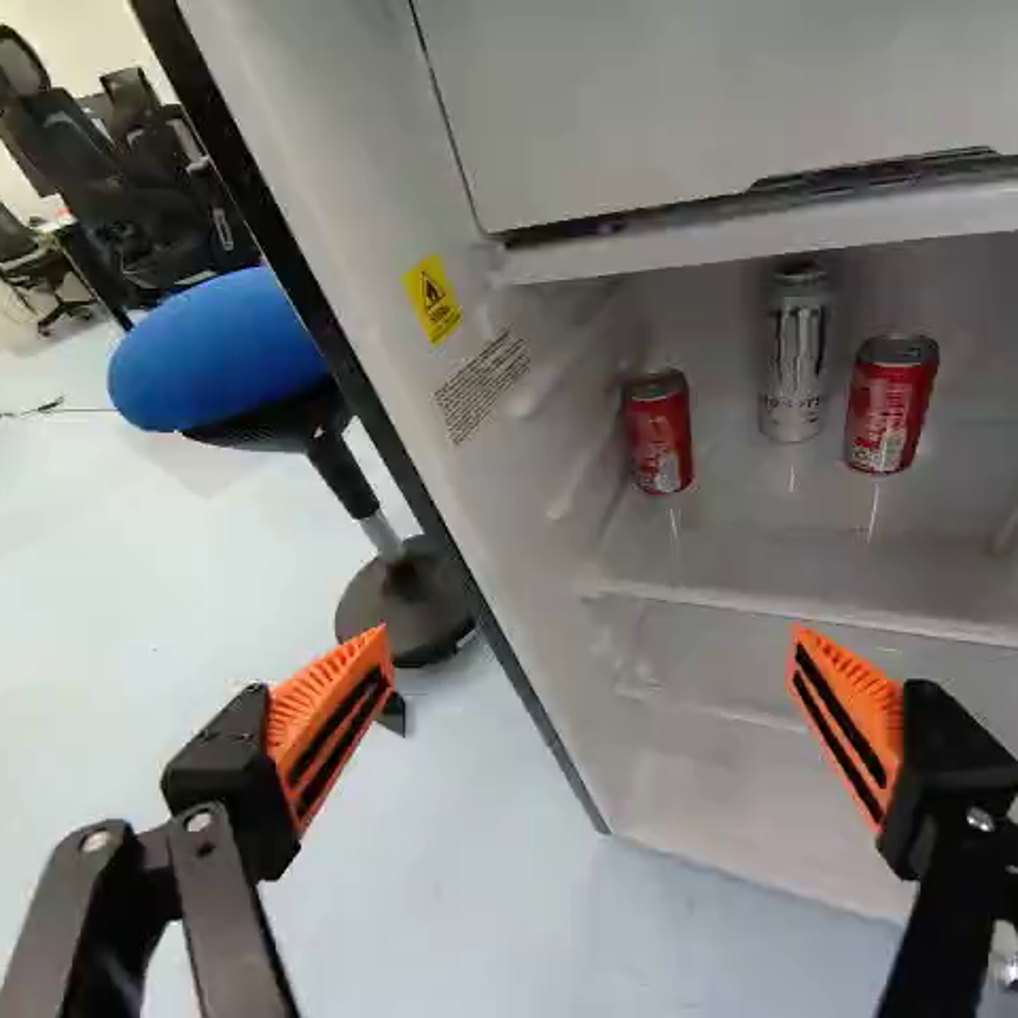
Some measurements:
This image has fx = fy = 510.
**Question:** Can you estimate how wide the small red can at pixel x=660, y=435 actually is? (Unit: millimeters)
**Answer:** 56 mm.

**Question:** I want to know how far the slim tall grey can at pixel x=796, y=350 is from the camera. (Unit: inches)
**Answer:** 16.9 in.

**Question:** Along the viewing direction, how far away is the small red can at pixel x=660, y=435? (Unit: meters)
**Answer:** 0.429 m.

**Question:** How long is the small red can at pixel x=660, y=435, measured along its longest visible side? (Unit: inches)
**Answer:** 4.2 in.

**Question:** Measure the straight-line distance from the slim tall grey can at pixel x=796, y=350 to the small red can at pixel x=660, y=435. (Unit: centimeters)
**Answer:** 13.5 cm.

